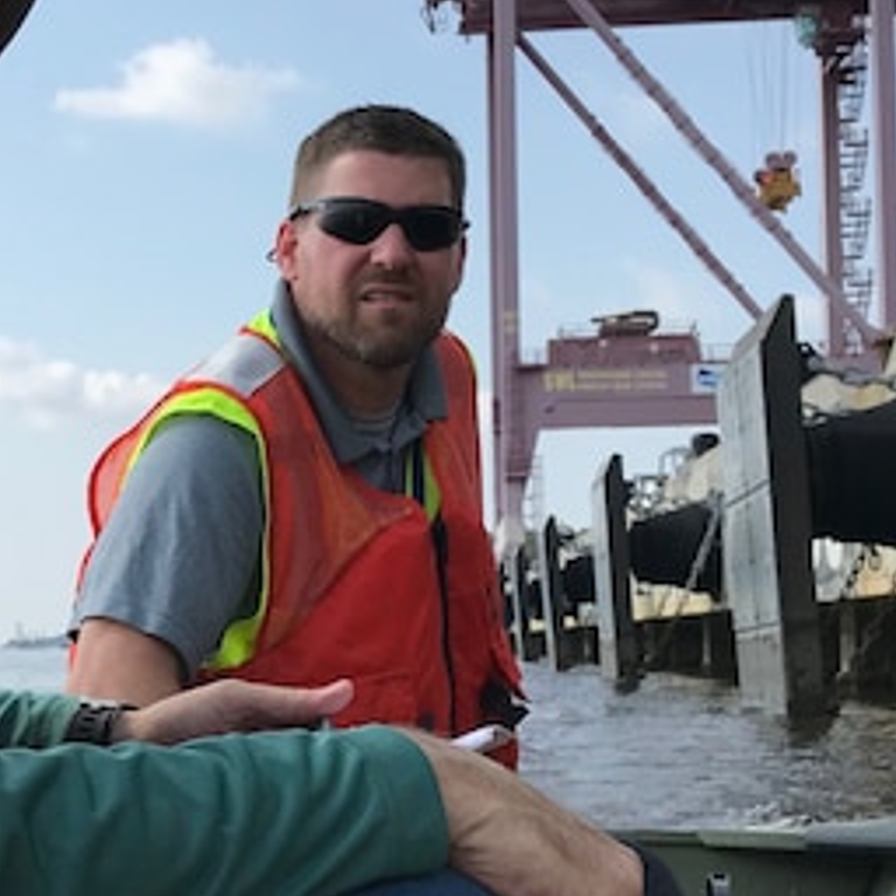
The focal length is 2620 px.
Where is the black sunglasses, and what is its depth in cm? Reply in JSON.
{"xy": [383, 218], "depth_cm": 251.3}
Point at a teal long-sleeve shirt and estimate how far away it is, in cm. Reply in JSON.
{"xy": [85, 866], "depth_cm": 113.6}
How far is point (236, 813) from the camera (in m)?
1.172
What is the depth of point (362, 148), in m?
2.581
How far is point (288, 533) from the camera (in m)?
2.413
